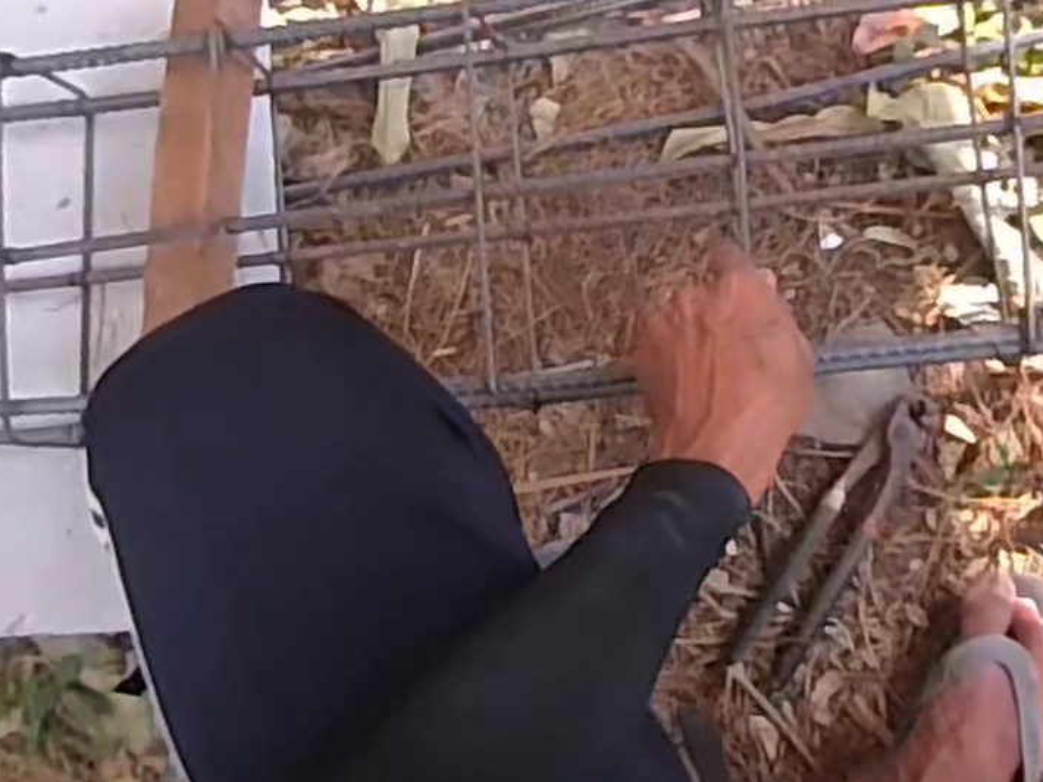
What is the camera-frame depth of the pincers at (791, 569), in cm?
76.4
